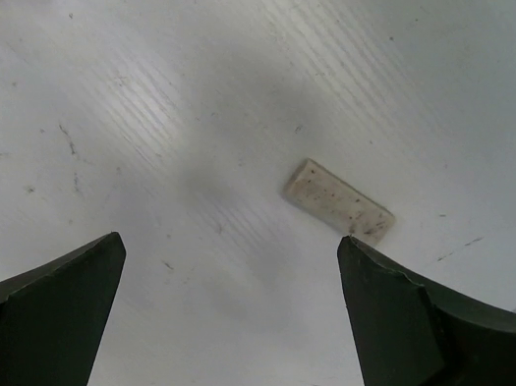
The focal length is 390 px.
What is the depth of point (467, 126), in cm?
18.2
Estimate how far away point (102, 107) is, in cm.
18.6
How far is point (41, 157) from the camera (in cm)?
19.6
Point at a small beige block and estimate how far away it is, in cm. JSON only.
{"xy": [336, 197], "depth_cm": 18.7}
